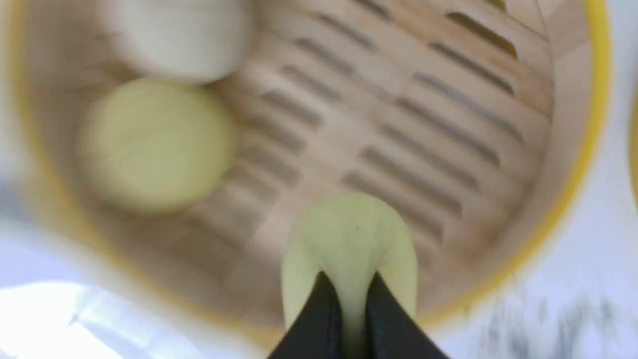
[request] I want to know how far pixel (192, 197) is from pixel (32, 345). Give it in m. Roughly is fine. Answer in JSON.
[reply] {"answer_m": 0.14}
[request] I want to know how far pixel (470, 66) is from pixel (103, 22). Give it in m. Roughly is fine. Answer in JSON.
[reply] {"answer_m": 0.16}
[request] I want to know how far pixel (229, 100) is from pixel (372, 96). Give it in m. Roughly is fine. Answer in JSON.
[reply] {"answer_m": 0.06}
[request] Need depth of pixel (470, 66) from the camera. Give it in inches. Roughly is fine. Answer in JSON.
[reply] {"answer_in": 8}
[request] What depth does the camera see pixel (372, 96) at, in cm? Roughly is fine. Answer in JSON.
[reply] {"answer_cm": 20}
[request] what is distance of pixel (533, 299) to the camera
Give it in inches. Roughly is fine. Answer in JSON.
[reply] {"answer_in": 9}
